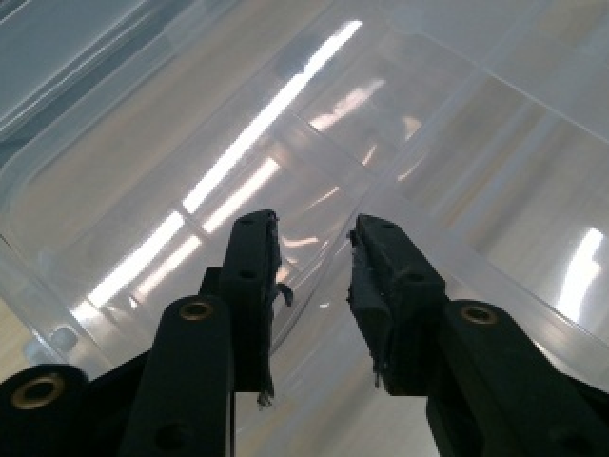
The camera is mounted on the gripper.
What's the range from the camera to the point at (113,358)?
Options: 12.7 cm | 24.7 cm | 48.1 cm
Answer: 24.7 cm
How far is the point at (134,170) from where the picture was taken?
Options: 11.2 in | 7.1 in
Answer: 11.2 in
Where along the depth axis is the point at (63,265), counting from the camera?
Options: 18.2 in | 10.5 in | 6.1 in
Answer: 10.5 in
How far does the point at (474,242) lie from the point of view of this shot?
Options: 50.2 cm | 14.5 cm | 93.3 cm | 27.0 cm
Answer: 27.0 cm
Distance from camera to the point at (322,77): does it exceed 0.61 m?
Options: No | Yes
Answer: No
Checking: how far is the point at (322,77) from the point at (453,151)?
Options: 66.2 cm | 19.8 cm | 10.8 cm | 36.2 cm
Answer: 10.8 cm
